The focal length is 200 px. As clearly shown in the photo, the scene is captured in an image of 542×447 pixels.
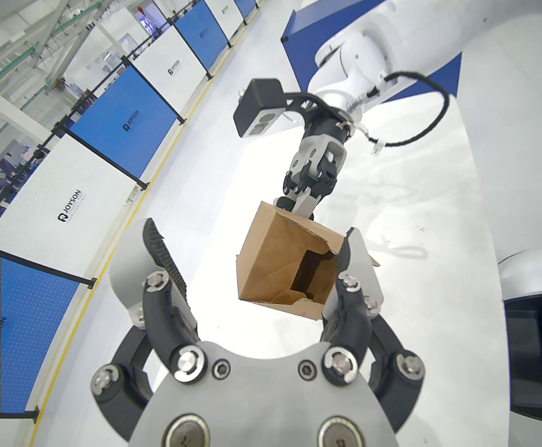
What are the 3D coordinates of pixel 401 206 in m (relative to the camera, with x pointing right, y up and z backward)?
(0.256, 0.041, -0.369)

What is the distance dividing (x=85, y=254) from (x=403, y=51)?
315.1cm

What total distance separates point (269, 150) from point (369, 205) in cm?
38.0

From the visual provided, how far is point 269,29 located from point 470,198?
5.286 meters

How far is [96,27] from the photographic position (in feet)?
10.580

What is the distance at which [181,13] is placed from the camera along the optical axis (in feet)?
11.986

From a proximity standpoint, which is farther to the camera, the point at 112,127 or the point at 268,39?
the point at 268,39

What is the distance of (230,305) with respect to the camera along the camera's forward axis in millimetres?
448

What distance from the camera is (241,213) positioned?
0.576 m

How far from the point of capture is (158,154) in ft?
10.781

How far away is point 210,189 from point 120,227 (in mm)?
1580

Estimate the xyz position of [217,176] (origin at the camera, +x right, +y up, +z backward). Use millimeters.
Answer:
(-469, 547, -2106)

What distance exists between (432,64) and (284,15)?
5351 mm

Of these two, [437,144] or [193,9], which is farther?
[193,9]

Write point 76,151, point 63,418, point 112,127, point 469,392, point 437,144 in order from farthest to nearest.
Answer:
point 112,127 > point 76,151 > point 63,418 > point 437,144 > point 469,392

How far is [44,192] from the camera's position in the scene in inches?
78.65

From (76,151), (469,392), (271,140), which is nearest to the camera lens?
(469,392)

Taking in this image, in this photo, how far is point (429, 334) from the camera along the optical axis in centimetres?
26.6

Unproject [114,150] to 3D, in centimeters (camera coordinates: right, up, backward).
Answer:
(-201.5, 107.4, -266.8)

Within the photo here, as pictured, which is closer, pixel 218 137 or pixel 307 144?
pixel 307 144

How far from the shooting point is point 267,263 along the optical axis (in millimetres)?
183

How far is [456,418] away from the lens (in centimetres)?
20.9

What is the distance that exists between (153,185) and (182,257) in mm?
1661
